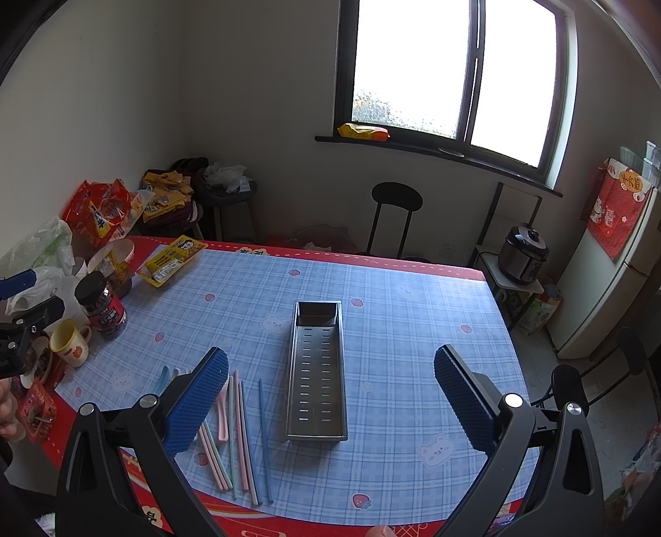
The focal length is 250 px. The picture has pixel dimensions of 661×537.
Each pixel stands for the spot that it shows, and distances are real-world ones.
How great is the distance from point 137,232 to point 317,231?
96.8 cm

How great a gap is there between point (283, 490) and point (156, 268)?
0.597m

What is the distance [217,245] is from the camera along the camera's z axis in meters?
0.733

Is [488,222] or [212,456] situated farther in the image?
[488,222]

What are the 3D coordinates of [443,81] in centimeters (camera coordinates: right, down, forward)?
(61.1, -103.7, 96.4)

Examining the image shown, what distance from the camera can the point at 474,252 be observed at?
1.447 metres

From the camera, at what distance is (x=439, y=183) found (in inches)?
48.31

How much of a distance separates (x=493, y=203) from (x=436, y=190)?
381 mm

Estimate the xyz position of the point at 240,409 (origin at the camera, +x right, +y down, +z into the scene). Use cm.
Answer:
(-15.2, 22.9, 37.3)

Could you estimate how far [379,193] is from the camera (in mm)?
1162

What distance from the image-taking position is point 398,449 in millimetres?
331

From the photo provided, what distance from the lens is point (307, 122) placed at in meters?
1.116

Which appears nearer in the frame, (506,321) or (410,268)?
(410,268)

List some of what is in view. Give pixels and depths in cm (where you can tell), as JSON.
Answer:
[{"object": "yellow snack pack", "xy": [172, 260], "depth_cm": 60.3}, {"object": "steel perforated utensil tray", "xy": [317, 371], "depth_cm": 44.4}, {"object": "black stool", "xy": [396, 194], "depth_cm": 112.6}, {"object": "dark-lidded jar", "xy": [103, 305]}, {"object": "yellow mug", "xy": [70, 343]}, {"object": "fridge", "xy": [612, 264]}]

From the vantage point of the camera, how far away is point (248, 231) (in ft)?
4.913

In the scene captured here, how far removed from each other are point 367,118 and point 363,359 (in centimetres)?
123.5

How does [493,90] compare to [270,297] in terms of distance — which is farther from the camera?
[493,90]

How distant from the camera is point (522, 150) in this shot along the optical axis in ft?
3.640
